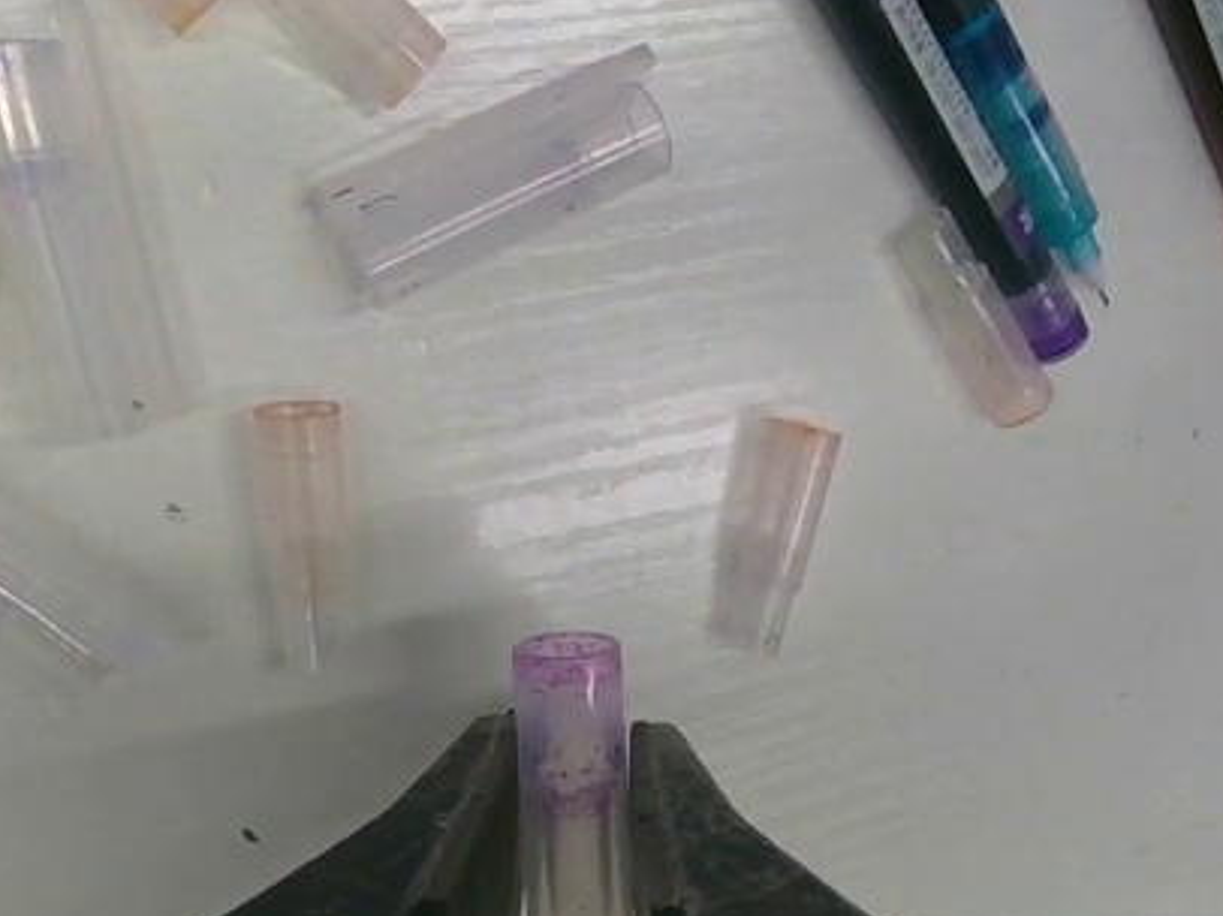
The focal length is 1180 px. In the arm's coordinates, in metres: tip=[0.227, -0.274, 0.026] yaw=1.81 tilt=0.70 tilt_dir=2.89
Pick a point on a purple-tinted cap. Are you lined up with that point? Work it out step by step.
Purple-tinted cap: at (570, 778)
Where the gripper would land if lowered straight down: (576, 741)
Offset right in the picture ≈ -0.006 m
Offset up in the picture ≈ 0.002 m
Picture right, in the arm's axes = (cos(yaw), sin(yaw)) = (cos(1.81), sin(1.81)) = (-0.237, 0.972)
Picture up, in the arm's axes = (-sin(yaw), cos(yaw)) = (-0.972, -0.237)
Move = offset right × picture right + offset up × picture up = -0.006 × (-0.237, 0.972) + 0.002 × (-0.972, -0.237) = (-0.001, -0.006) m
New position = tip + move = (0.227, -0.274) + (-0.001, -0.006) = (0.226, -0.280) m
Distance to move = √((-0.001)² + (-0.006)²) = 0.006 m
Lined up (within 0.02 m)? 0.006 < 0.02, so yes
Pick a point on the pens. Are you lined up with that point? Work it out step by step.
Pens: at (992, 85)
Where the gripper would land if lowered straight down: (576, 741)
Offset right in the picture ≈ 0.061 m
Offset up in the picture ≈ 0.081 m
Picture right, in the arm's axes = (cos(yaw), sin(yaw)) = (cos(1.81), sin(1.81)) = (-0.237, 0.972)
Picture up, in the arm's axes = (-sin(yaw), cos(yaw)) = (-0.972, -0.237)
Move = offset right × picture right + offset up × picture up = 0.061 × (-0.237, 0.972) + 0.081 × (-0.972, -0.237) = (-0.093, 0.040) m
New position = tip + move = (0.227, -0.274) + (-0.093, 0.040) = (0.134, -0.234) m
Distance to move = √((-0.093)² + 0.040²) = 0.101 m
Lined up (within 0.02 m)? 0.101 ≥ 0.02, so no
